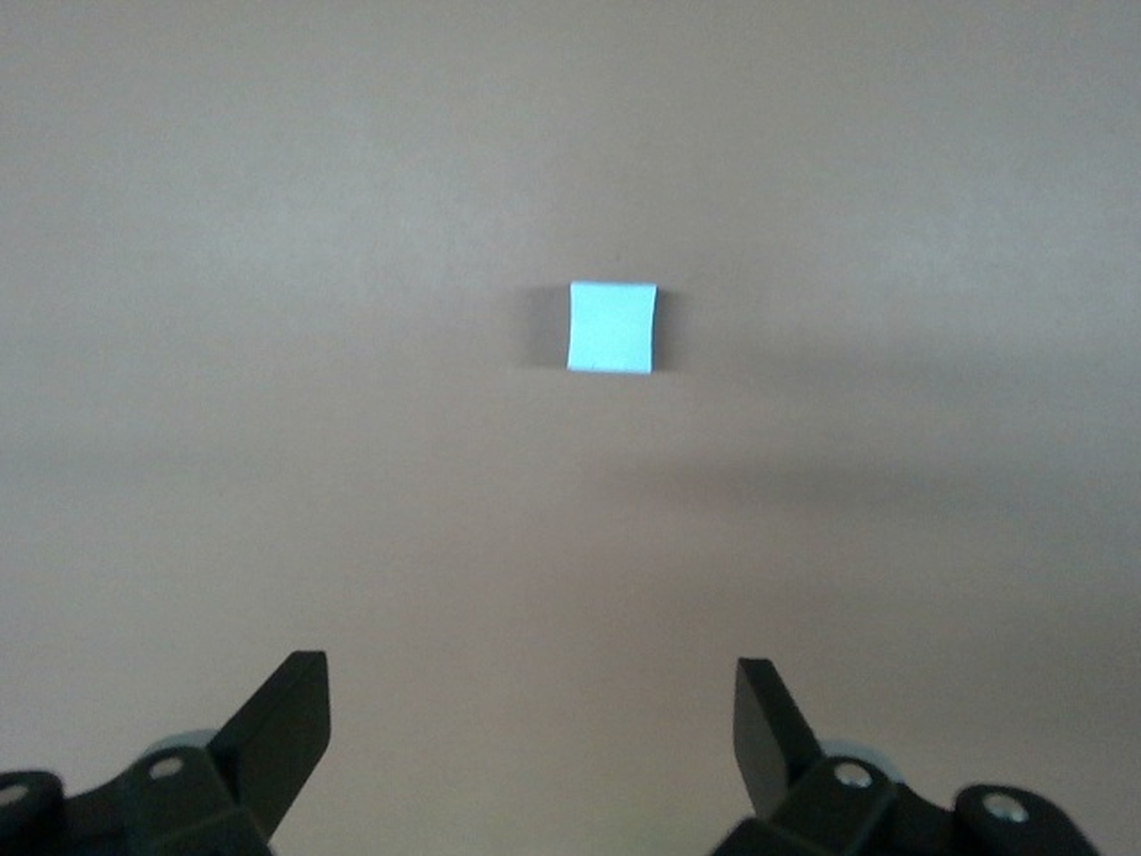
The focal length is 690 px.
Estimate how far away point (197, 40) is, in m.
0.51
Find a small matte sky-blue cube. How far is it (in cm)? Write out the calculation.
Pixel: (612, 312)
Edges: (609, 372), (613, 285)
Apparent size = sqrt((613 - 609)**2 + (372 - 285)**2) = 87 px
Real size ~ 6.1 cm
Distance from the camera = focal length * real size / apparent size = 690 * 6.1 / 87 = 48.4 cm
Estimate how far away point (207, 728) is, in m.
0.62
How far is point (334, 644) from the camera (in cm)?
59.8
